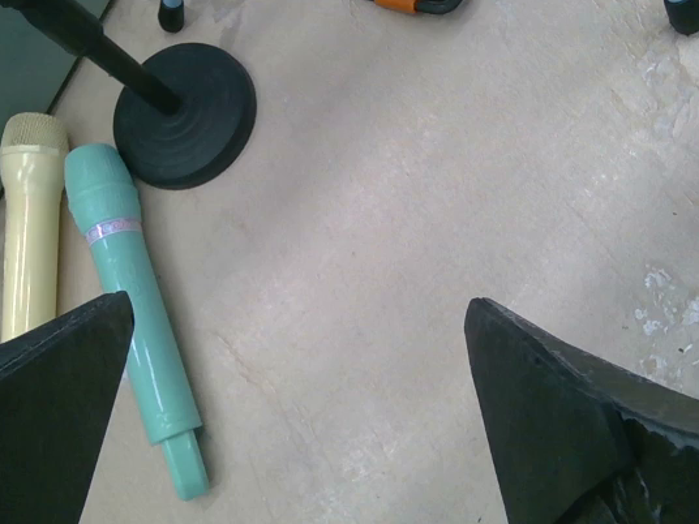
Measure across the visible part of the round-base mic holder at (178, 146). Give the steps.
Physical span ~ 10.7 cm
Edges: (139, 178), (231, 56)
Apparent span = sqrt((231 - 139)**2 + (178 - 56)**2) = 153 px
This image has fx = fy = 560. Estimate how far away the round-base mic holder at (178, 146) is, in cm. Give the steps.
Distance from the camera = focal length * physical span / apparent span = 560 * 10.7 / 153 = 39.2 cm
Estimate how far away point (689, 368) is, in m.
0.28
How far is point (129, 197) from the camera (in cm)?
37.8
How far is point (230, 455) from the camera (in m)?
0.34
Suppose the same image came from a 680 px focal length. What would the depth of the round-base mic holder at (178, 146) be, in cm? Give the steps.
Distance from the camera = focal length * physical span / apparent span = 680 * 10.7 / 153 = 47.6 cm
